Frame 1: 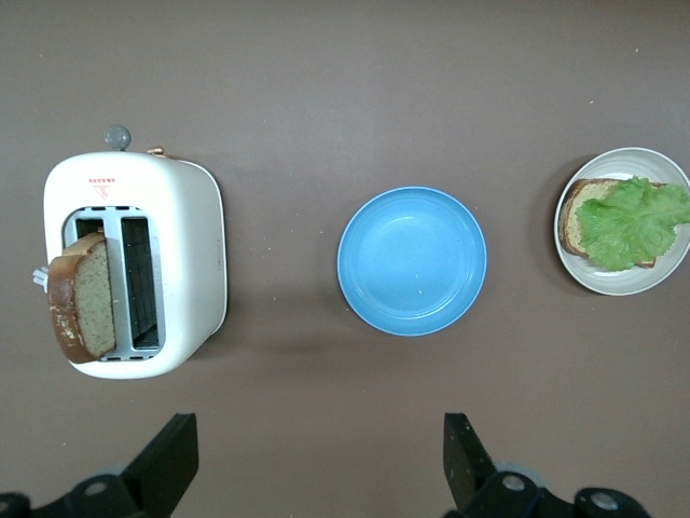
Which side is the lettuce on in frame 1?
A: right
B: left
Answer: A
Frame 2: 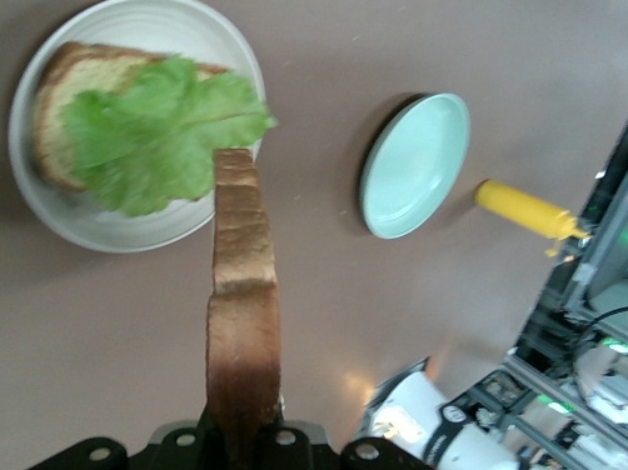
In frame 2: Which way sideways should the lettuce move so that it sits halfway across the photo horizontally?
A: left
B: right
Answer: B
